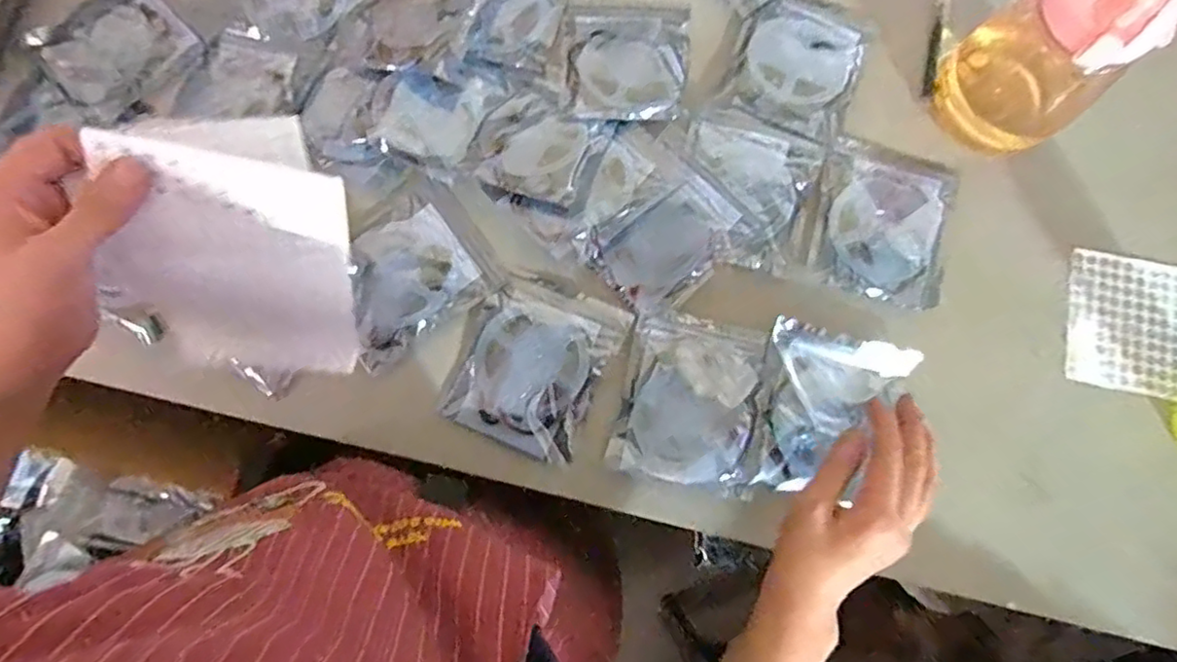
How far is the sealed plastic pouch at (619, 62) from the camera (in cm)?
59.1
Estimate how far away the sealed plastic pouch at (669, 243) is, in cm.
55.7
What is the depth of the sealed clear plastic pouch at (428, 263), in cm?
55.6
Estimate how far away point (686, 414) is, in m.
0.530
